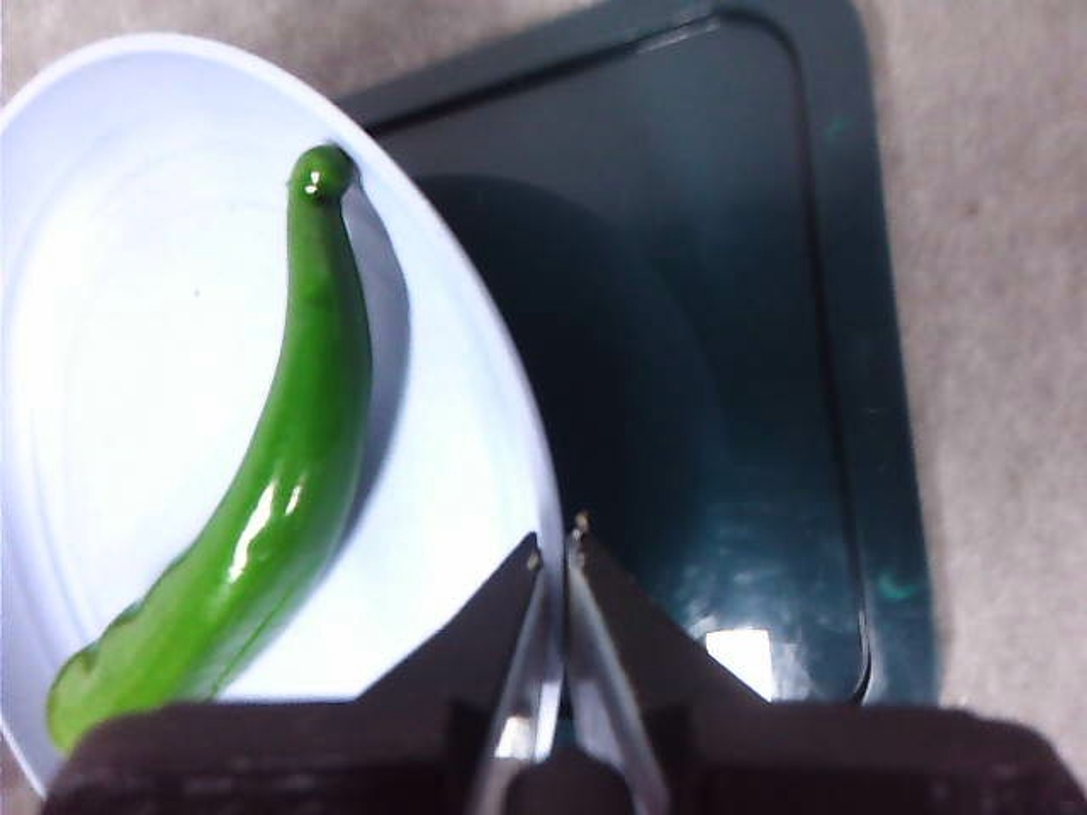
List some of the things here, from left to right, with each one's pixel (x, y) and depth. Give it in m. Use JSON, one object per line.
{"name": "green chili pepper", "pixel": [281, 520], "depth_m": 0.150}
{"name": "dark green tray", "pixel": [671, 213], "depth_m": 0.164}

